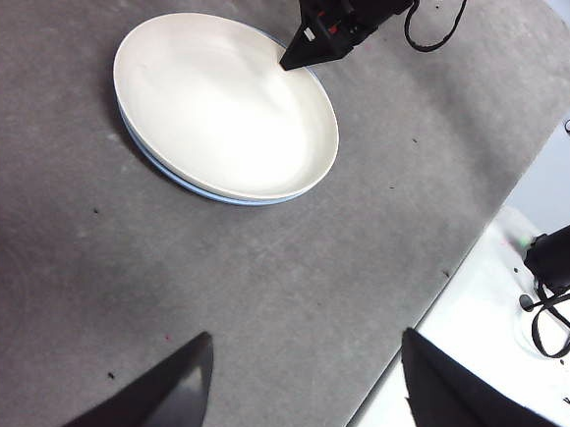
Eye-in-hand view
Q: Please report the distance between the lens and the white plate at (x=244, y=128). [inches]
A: 16.6 inches
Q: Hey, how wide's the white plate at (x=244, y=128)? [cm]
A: 20.1 centimeters
